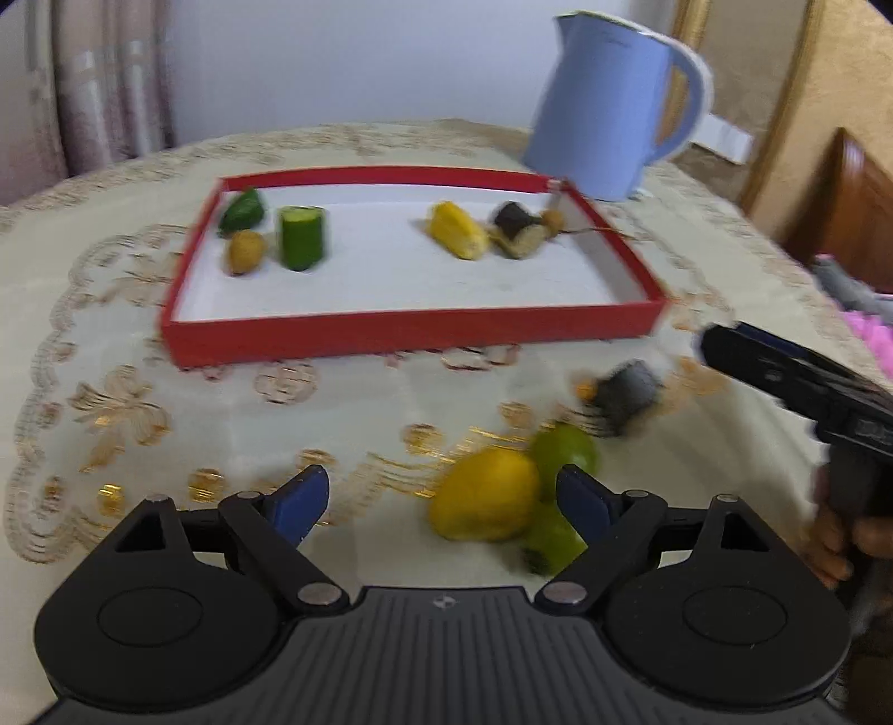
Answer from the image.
Which statement about distance from the camera is true: the blue kettle is nearer or the yellow fruit at column 488, row 497 is nearer?
=> the yellow fruit is nearer
A gripper starting at the camera moves straight at a fixed speed. Which of the blue kettle or the yellow fruit at column 488, row 497 takes more time to reach?
=> the blue kettle
If this photo were cut into a left photo and a right photo, which one, left or right, would the blue kettle mostly fit into?
=> right
